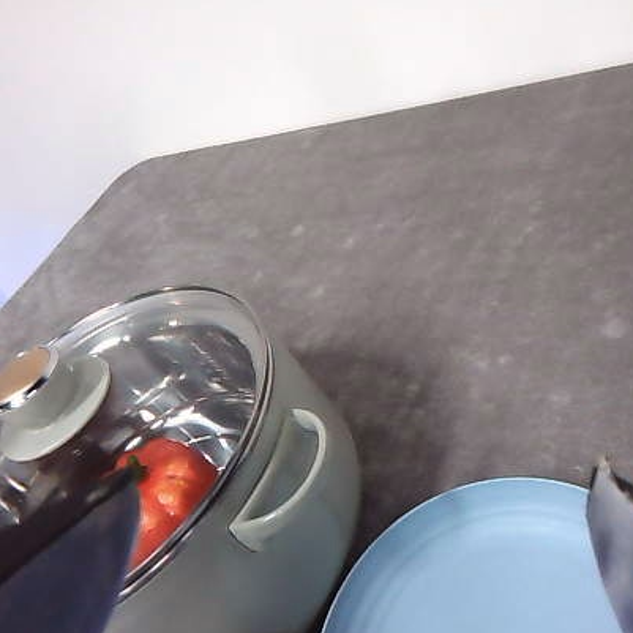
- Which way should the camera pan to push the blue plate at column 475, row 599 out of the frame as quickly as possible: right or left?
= left
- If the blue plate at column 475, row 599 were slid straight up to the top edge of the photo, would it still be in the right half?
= yes
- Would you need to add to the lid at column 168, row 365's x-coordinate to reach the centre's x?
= yes
